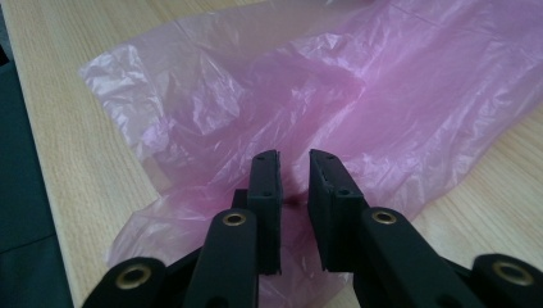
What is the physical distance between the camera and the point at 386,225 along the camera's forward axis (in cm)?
6.4

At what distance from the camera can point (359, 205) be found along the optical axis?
0.236ft

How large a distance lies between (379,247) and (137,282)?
0.048 metres

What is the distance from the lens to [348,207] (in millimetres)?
72

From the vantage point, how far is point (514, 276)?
0.053m

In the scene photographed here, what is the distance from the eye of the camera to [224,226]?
0.064 meters

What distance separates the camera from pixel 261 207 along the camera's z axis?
0.072 m

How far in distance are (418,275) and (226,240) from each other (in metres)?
0.037

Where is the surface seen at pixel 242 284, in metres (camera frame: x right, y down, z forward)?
(-0.005, 0.022, 0.048)

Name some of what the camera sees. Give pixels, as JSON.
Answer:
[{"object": "bag", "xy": [359, 90]}]

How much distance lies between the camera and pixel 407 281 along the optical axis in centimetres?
4.8

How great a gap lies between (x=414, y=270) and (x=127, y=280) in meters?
0.054

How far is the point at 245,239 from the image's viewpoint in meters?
0.060

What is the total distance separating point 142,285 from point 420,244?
56 mm

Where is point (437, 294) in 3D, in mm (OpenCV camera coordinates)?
(27, 23, 45)
